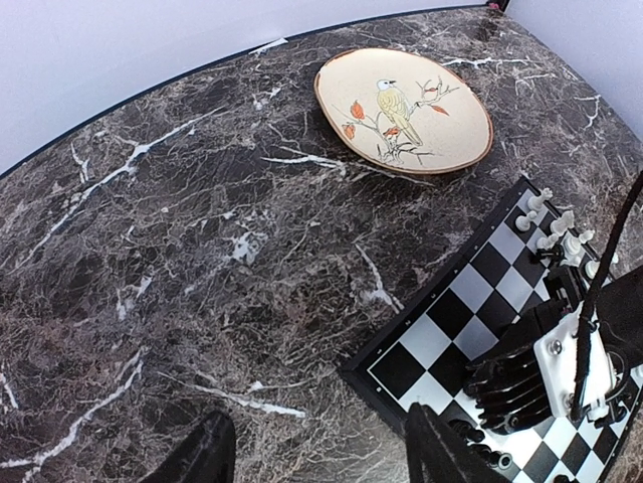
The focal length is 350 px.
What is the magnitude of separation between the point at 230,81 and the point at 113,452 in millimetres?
396

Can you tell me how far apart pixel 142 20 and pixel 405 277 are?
0.388 meters

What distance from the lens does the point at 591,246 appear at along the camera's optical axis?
0.314 meters

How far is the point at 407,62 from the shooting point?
15.03 inches

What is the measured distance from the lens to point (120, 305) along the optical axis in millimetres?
254

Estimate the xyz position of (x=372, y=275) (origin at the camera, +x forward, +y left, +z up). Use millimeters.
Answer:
(282, -49, -27)

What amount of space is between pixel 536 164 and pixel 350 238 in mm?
267

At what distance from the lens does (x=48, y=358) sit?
22.7cm

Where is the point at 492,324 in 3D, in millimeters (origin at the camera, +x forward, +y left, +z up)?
(253, -148, -67)

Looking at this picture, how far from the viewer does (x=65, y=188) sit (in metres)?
0.296

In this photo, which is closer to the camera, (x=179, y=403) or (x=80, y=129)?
(x=179, y=403)

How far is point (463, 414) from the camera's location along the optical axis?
8.73 inches

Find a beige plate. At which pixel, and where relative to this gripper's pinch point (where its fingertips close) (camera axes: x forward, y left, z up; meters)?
(402, 106), offset (0.263, -0.097, 0.206)

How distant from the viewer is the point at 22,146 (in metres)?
0.312

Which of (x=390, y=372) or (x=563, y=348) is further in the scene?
(x=390, y=372)

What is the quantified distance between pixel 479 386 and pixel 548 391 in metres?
0.031

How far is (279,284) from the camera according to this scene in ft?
0.897

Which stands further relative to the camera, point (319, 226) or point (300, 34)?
point (300, 34)
